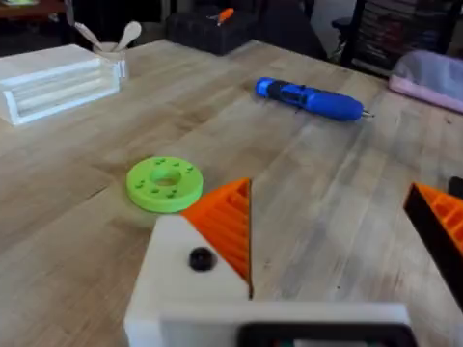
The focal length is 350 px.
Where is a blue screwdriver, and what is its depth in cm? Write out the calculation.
Pixel: (312, 98)
Opposite edges: (255, 86), (372, 115)
Size in the image = √((372 − 255)² + (115 − 86)²) = 121 px
True size ≈ 25.0 cm
Distance from the camera = focal length × true size ÷ size in the image = 350 × 25.0 ÷ 121 = 72.3 cm
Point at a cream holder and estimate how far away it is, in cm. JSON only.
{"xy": [48, 81], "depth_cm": 54.7}
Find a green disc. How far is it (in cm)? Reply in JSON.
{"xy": [164, 183], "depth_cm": 43.8}
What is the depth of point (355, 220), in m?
0.451
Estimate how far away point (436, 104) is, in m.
0.826
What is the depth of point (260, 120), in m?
0.634
